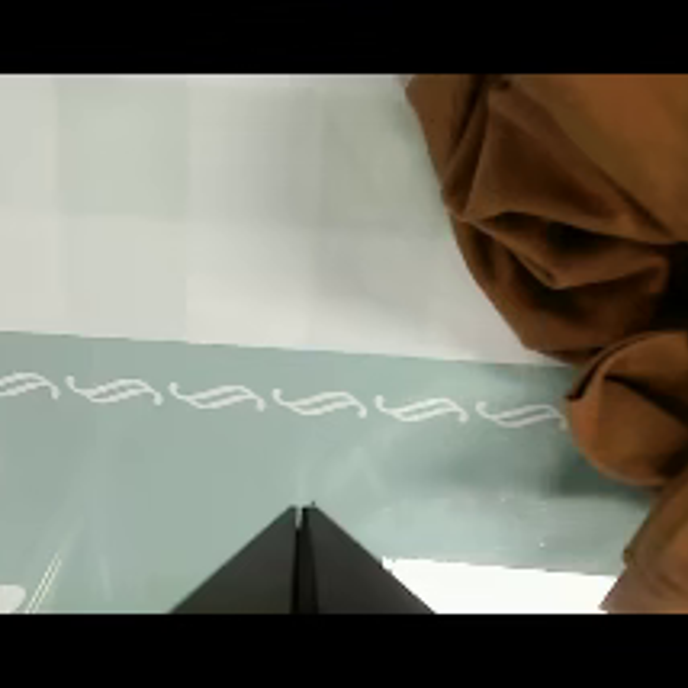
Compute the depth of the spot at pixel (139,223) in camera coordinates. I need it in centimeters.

The camera is 24.7 cm from the spot at pixel (139,223).

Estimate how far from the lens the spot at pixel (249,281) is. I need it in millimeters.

That's 256 mm.

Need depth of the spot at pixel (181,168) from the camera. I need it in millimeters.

It's about 242 mm away.

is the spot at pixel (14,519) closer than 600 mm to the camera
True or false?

true

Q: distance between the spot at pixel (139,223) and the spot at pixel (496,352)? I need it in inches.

About 5.3 in apart.

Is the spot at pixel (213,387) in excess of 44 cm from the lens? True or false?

false

